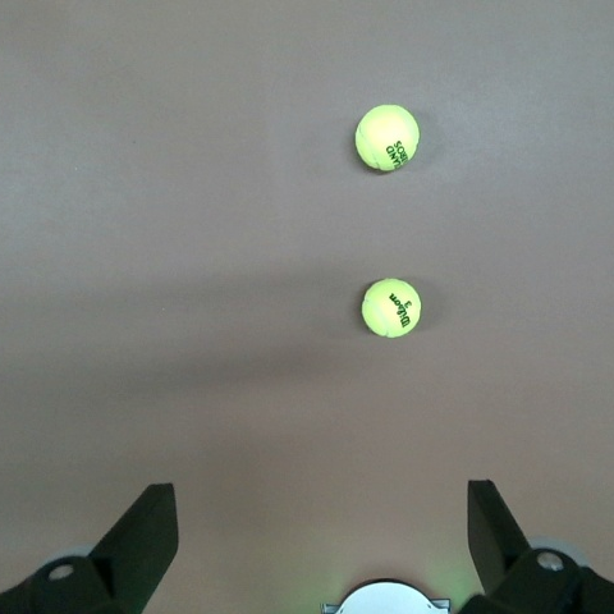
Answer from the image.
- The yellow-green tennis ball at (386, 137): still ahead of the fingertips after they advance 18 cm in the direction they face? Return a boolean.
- True
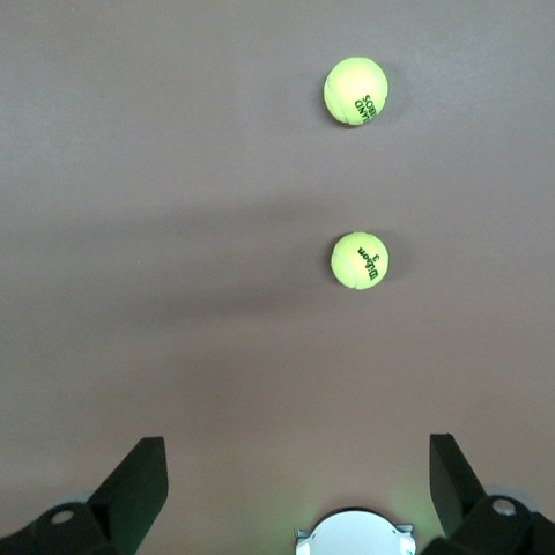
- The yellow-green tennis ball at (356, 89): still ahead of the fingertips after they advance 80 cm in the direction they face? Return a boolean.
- False
